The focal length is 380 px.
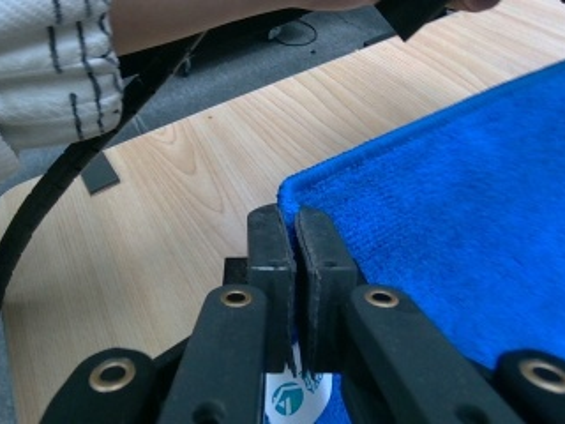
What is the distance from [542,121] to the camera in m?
0.186

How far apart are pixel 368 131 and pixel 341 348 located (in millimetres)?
220

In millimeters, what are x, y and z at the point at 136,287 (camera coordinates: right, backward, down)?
(-78, -199, 40)

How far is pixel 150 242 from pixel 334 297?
0.164 meters

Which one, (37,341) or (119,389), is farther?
(37,341)

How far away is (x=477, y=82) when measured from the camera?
1.016ft

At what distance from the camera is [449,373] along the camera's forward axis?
55mm

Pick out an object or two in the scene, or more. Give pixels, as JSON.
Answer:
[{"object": "blue cloth", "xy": [497, 212]}, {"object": "small white label", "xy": [299, 396]}]

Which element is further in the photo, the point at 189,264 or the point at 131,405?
the point at 189,264

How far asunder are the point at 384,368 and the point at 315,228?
1.67 inches

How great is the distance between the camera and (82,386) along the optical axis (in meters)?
0.052

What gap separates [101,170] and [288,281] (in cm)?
22.2

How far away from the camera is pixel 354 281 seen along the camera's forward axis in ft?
0.258

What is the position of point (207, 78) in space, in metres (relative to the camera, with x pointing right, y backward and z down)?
(-0.280, -1.401, -0.494)

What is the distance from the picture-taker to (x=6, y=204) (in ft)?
0.804

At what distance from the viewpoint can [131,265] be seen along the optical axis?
0.207 metres

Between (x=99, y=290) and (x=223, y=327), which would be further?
(x=99, y=290)

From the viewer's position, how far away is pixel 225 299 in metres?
0.071
